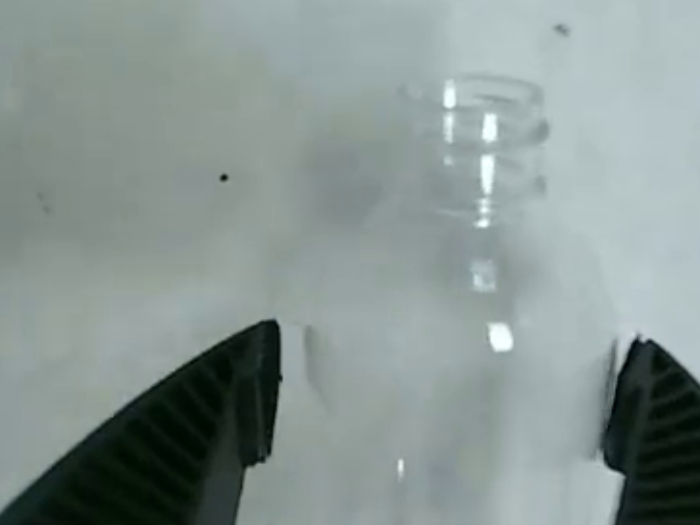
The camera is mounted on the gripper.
What is the distance between the spot at (433, 199) and the spot at (68, 368), measured point to point?
a: 3.7 cm
b: 6.9 cm
Answer:
b
Please tell me the depth of the spot at (68, 368) as seen from the camera.
a: 14.9 cm
b: 27.9 cm
Answer:
a
Say the depth of the spot at (697, 175).
a: 29.9 cm
b: 6.2 cm
c: 13.6 cm
d: 65.7 cm
Answer:
c
What distance is the spot at (458, 175) from the camera at?
a: 6.3 cm
b: 20.4 cm
c: 9.4 cm
d: 13.8 cm
Answer:
d
how far is the spot at (108, 2) from the spot at (108, 193) in real life
a: 5.9 cm
b: 2.9 cm
c: 1.5 cm
d: 0.7 cm
Answer:
b
Please tell me the depth of the spot at (433, 199) as seen from the camera.
a: 41.5 cm
b: 13.9 cm
c: 20.1 cm
d: 28.9 cm
Answer:
b
Measure how far the spot at (400, 122) and the spot at (458, 175) are from each other. (Unit: centimetres)
Answer:
1.3 cm
